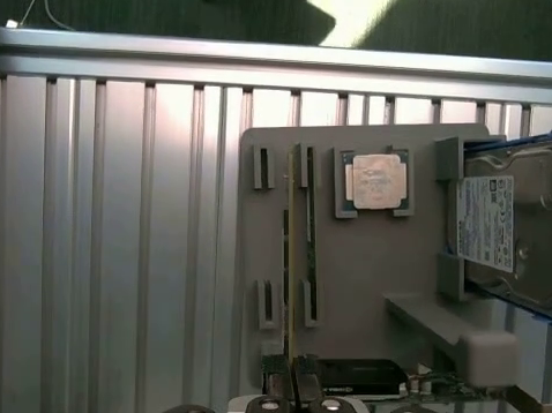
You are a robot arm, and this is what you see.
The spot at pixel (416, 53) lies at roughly 15.3 in from the camera.
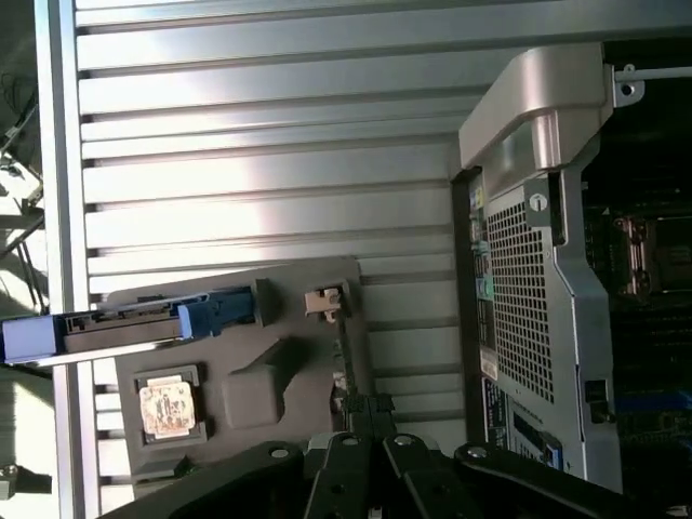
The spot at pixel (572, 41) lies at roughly 14.2 in from the camera.
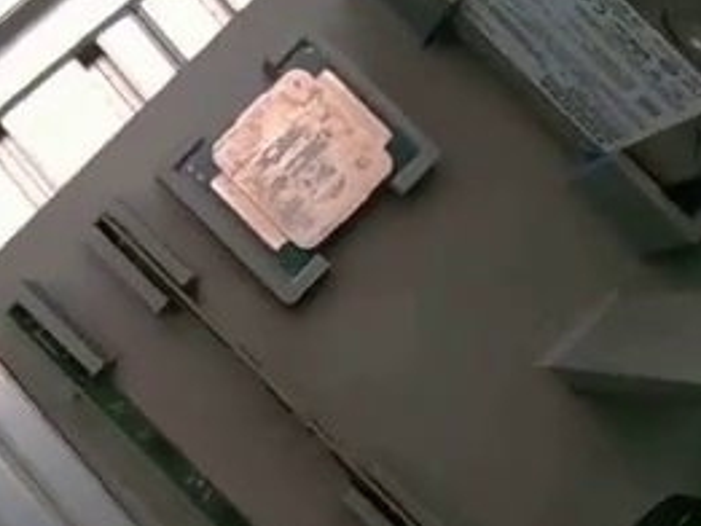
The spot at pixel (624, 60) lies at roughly 10.3 in from the camera.
